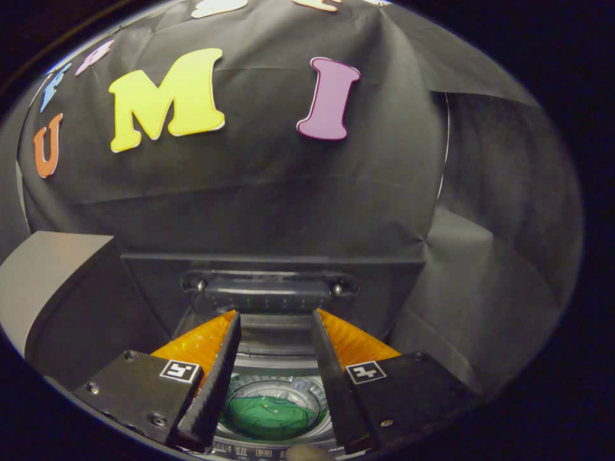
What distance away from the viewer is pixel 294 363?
27.0 centimetres

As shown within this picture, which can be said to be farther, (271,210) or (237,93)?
(271,210)

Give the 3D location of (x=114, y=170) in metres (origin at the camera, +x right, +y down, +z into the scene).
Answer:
(-0.568, -0.216, 0.385)

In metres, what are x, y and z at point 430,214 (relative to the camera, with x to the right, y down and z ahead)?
(0.388, -0.057, 0.562)

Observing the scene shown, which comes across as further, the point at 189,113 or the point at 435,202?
the point at 435,202

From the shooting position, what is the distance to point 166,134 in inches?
15.32

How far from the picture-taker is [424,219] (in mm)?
569

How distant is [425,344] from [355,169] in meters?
0.70

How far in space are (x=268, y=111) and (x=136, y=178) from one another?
0.43 m

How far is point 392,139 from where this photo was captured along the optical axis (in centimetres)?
49.0

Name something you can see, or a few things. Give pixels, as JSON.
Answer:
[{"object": "green garment", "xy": [269, 415]}]

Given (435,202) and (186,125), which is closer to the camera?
(186,125)

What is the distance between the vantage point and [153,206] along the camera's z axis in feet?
1.60

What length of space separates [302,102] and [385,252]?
22.09 inches

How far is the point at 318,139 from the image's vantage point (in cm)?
49.9

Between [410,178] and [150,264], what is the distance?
0.64 meters

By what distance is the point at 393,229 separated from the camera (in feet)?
1.97

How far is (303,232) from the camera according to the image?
636 mm
